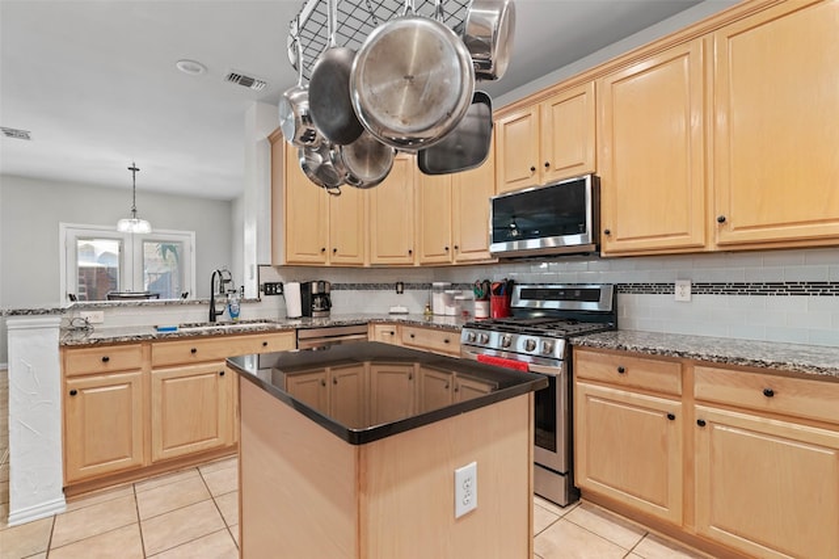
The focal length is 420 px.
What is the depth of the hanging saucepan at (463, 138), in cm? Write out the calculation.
Opposite edges: (490, 99), (420, 171)
Physical span ~ 32.9 cm
Span in pixels = sqrt((490 - 420)**2 + (171 - 99)**2) = 100 px
Distance from the camera = focal length * physical span / span in pixels = 420 * 32.9 / 100 = 138.2 cm
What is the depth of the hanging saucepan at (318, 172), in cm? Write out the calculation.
Opposite edges: (309, 146), (331, 195)
Physical span ~ 18.4 cm
Span in pixels = sqrt((331 - 309)**2 + (195 - 146)**2) = 54 px
Distance from the camera = focal length * physical span / span in pixels = 420 * 18.4 / 54 = 143.1 cm
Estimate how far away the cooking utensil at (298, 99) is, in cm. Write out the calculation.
Opposite edges: (294, 40), (316, 146)
Physical span ~ 34.6 cm
Span in pixels = sqrt((316 - 294)**2 + (146 - 40)**2) = 108 px
Distance from the camera = focal length * physical span / span in pixels = 420 * 34.6 / 108 = 134.6 cm
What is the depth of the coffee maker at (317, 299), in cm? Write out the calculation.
Opposite edges: (316, 280), (316, 316)
Physical span ~ 30.5 cm
Span in pixels = 316 - 280 = 36 px
Distance from the camera = focal length * physical span / span in pixels = 420 * 30.5 / 36 = 355.8 cm
